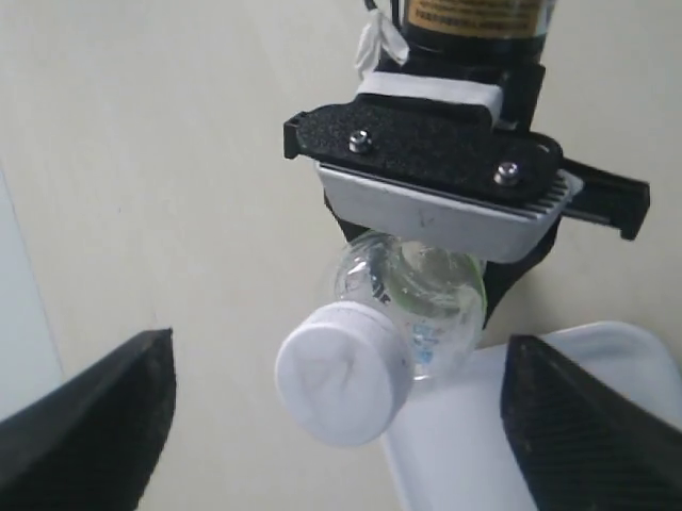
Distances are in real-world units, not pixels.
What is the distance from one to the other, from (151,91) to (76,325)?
254 millimetres

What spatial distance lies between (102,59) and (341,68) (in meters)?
0.277

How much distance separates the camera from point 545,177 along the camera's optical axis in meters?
0.146

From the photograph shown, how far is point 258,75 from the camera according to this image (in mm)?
459

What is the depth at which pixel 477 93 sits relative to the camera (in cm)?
17.2

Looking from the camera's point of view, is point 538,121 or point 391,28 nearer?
point 391,28

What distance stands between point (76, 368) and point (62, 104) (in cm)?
28.1

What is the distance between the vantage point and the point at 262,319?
0.448 meters

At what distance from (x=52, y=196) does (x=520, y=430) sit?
585 mm

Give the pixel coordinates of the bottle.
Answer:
(420, 289)

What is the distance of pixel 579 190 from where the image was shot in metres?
0.160

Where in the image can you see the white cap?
[343, 371]

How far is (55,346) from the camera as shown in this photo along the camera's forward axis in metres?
0.562

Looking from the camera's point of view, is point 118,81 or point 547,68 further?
point 118,81

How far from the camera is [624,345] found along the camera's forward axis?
0.324 meters

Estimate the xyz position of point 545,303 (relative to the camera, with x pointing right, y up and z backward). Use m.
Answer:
(0.136, -0.048, -0.348)

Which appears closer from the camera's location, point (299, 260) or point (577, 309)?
point (577, 309)

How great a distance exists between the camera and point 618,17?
0.338 meters

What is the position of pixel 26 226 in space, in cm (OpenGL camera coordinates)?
(-34.9, 0.6, -59.0)
